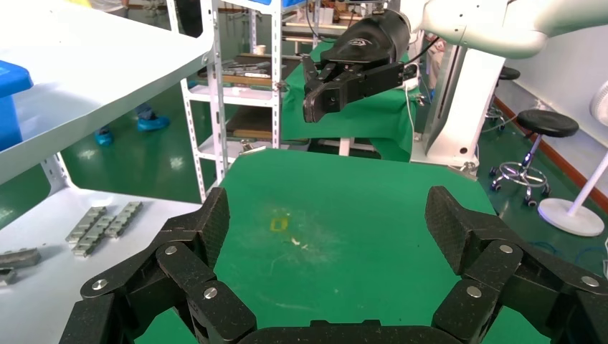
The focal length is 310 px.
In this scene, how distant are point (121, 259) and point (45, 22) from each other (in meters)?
0.471

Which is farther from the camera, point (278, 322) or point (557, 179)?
point (557, 179)

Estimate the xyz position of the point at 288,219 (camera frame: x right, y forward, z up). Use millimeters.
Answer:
(-31, 601, -84)

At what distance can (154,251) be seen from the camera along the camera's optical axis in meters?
0.107

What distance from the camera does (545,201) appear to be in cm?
208.3

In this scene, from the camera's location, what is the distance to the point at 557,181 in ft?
7.654

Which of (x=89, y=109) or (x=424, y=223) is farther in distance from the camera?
(x=424, y=223)

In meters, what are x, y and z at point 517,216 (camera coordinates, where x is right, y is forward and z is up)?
(1.368, 1.991, -0.259)

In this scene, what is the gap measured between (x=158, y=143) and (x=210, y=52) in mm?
2197

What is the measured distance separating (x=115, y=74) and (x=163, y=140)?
90.08 inches

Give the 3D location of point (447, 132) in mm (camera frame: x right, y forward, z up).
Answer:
(852, 1861, 262)

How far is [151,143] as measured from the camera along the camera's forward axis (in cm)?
248.5

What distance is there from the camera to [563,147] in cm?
245.3

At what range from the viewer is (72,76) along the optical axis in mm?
415

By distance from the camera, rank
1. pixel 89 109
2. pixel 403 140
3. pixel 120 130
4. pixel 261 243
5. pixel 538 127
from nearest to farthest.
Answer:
1. pixel 89 109
2. pixel 261 243
3. pixel 403 140
4. pixel 538 127
5. pixel 120 130

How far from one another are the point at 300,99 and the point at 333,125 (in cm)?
18.1

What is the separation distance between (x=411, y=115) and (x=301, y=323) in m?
1.050

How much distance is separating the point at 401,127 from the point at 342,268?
94.1 centimetres

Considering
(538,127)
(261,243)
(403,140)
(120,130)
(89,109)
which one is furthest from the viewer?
(120,130)

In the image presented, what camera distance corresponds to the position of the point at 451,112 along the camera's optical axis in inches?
70.86

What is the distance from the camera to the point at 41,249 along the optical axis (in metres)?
0.651

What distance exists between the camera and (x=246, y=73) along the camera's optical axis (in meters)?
1.515

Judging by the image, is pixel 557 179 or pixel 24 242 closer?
pixel 24 242
